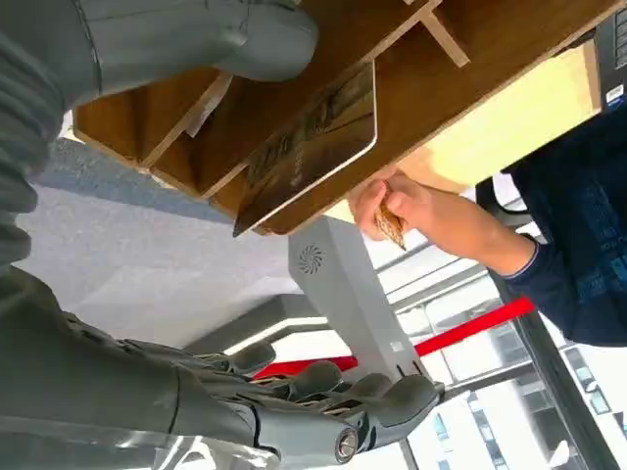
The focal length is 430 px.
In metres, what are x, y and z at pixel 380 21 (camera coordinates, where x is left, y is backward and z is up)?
(-0.019, -0.118, 0.060)

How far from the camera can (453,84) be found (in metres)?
0.129

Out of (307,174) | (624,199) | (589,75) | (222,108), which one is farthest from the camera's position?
(624,199)

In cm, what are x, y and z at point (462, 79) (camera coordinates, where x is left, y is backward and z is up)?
(-4.5, -12.7, 4.7)

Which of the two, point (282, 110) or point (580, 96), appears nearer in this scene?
point (282, 110)

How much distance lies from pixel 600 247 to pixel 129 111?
0.558m

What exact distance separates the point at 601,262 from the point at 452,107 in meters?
0.501

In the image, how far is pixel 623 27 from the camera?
0.313m

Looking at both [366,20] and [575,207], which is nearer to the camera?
[366,20]

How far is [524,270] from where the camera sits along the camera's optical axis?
533 millimetres

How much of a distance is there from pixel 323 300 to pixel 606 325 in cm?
77.9

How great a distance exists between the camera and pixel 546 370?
2.120m

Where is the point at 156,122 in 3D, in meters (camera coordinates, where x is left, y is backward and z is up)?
(0.054, -0.146, 0.039)

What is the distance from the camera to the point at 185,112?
0.449ft

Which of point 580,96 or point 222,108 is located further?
point 580,96

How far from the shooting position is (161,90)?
5.82 inches

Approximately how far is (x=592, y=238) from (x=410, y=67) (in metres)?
0.503

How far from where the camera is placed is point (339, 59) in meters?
0.125

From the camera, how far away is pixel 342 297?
1169 millimetres

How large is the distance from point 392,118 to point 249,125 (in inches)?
1.93

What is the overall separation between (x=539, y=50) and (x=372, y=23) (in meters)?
0.046

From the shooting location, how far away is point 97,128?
0.142 meters

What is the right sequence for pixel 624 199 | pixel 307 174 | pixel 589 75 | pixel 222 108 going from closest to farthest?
1. pixel 307 174
2. pixel 222 108
3. pixel 589 75
4. pixel 624 199
